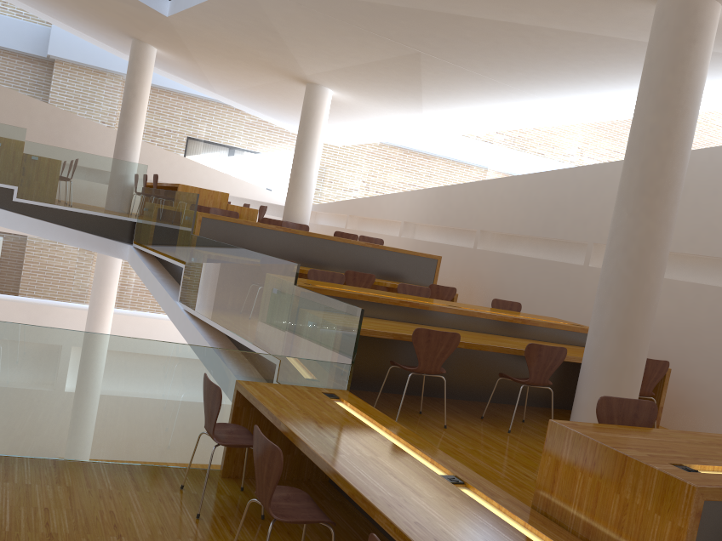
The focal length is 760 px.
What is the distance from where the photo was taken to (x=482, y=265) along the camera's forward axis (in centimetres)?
1017

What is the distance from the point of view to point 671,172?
5.31 meters

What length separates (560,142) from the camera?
931cm

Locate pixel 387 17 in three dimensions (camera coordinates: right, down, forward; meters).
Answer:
(0.26, -2.52, 7.58)

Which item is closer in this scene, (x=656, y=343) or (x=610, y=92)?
(x=656, y=343)

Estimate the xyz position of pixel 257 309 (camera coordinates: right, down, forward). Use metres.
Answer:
(-0.88, 0.33, 6.41)

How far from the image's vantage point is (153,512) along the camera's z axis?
386cm

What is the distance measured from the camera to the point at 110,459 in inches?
175

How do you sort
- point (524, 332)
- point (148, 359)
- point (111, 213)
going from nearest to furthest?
point (148, 359) < point (524, 332) < point (111, 213)

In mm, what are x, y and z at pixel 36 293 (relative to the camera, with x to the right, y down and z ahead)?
(-6289, 436, 14416)

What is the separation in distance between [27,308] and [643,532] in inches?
536

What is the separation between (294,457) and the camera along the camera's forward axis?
15.6 feet

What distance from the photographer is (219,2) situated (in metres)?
8.69

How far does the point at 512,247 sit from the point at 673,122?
15.7 feet

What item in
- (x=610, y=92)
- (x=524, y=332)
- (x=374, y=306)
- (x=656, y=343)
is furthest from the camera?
(x=610, y=92)

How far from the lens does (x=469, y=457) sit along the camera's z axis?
4720 mm

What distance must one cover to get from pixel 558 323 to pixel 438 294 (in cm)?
213

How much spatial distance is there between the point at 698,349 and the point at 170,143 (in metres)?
11.2

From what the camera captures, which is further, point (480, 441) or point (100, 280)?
point (100, 280)

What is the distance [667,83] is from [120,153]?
9785 mm

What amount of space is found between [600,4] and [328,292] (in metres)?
3.03

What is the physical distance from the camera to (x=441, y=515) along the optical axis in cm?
288

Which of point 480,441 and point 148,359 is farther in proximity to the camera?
point 480,441
